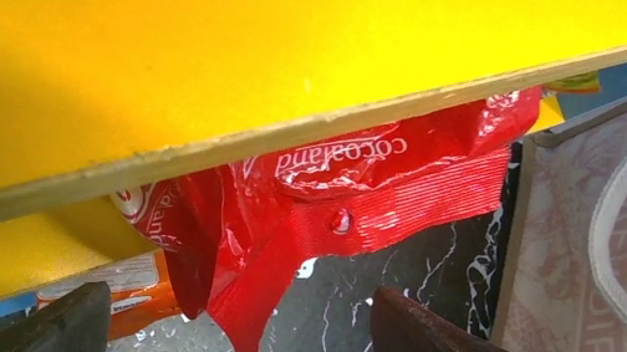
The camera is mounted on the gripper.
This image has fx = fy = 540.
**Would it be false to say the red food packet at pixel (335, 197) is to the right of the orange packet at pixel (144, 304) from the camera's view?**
No

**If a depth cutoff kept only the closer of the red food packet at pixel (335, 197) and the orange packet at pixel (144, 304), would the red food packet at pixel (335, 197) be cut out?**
No

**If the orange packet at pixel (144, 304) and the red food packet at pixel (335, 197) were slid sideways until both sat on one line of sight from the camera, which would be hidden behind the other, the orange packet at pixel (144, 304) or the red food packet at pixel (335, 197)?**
The orange packet

